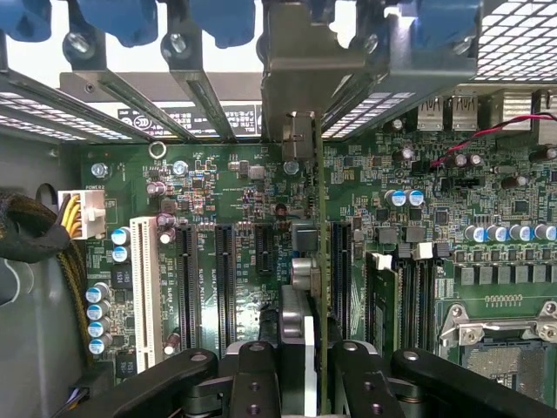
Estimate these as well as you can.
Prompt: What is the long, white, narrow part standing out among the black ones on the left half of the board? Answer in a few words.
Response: an expansion card slot

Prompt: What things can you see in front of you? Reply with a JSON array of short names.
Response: ["green motherboard", "expansion slots", "capacitors", "power cable bundle", "CPU socket", "upright circuit board", "metal brackets", "red wire", "black gripper"]

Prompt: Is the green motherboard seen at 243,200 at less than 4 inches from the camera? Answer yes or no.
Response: no

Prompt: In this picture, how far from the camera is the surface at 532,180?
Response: roughly 7.5 inches

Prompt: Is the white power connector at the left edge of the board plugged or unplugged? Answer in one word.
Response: Plugged

